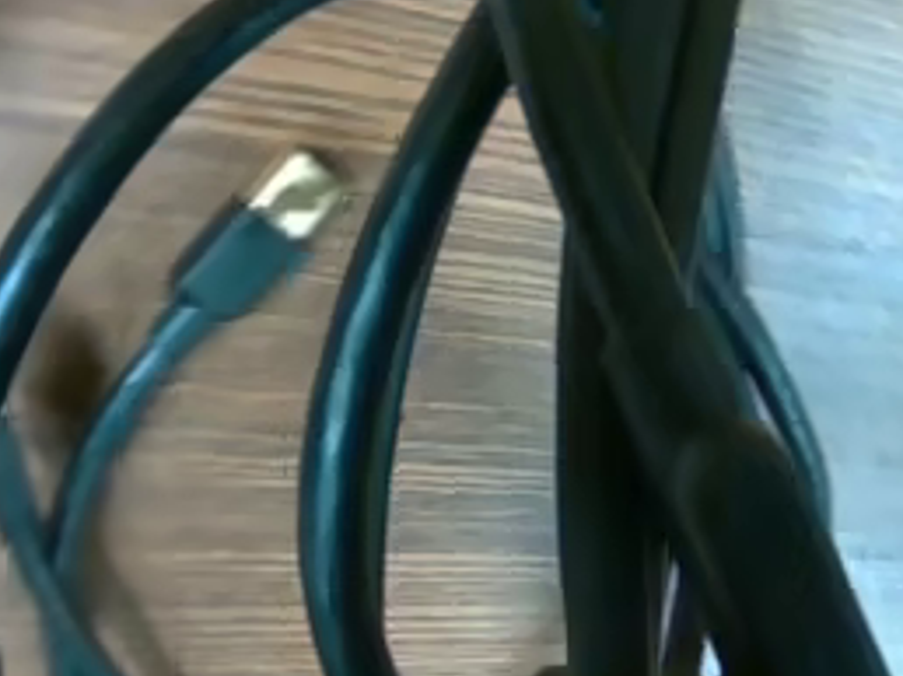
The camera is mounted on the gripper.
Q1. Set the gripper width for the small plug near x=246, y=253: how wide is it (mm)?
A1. 16 mm

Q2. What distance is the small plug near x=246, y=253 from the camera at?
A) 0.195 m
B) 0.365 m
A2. A)

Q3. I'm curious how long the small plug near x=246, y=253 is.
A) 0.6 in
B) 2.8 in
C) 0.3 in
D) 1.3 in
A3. D)

